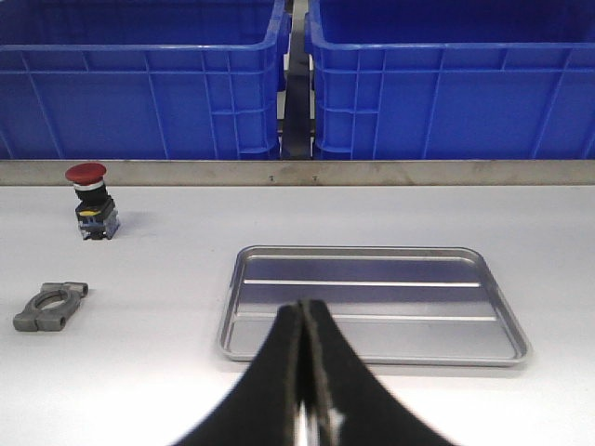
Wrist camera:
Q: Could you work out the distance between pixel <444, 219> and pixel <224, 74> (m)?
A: About 0.300 metres apart.
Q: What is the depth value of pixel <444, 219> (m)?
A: Approximately 0.521 metres.
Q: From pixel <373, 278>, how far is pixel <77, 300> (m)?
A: Around 0.263 metres.
